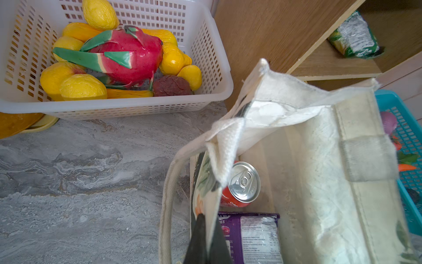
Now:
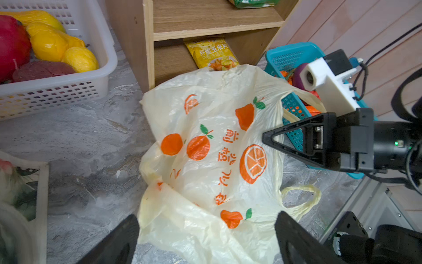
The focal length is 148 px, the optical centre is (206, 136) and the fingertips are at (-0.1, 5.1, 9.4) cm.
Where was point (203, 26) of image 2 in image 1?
[319, 73]
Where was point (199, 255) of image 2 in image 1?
out of view
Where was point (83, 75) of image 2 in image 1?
[204, 96]
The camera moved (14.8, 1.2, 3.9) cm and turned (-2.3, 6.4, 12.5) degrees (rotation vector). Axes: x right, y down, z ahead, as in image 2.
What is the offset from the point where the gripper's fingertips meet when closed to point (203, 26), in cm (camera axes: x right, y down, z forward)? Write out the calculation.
In image 1: (319, 73)
Lens distortion: small
With the camera's turn undone = (319, 73) rotated by (2.3, -6.4, -12.5) degrees = (281, 50)
Disparity in x = 281 − 203 = 78 px
Pixels from centre = 281 − 206 = 75 px
Depth = (focal length × move right − pixels from centre × move ahead) ÷ disparity = (148 × 14.8 − 75 × 3.9) ÷ 78 = (2190.4 − 292.5) ÷ 78 = 1897.9 ÷ 78 = 24.3 cm
Right of the camera ≈ -0.6 cm
Down from the camera ≈ -16.9 cm
Offset = (right, down, depth) − fingertips = (-0.6, -16.9, 24.3) − (-0.1, 5.1, 9.4) = (-0.5, -22.0, 14.9) cm
Between the fingers? no
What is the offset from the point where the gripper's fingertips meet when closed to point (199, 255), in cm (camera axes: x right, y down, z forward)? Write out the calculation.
In image 1: out of view, so can't triangulate
Estimated depth ≈ 19.1 cm
Right of the camera ≈ -0.9 cm
Down from the camera ≈ 14.4 cm
Offset = (right, down, depth) − fingertips = (-0.9, 14.4, 19.1) − (-0.1, 5.1, 9.4) = (-0.8, 9.3, 9.7) cm
Between the fingers? no
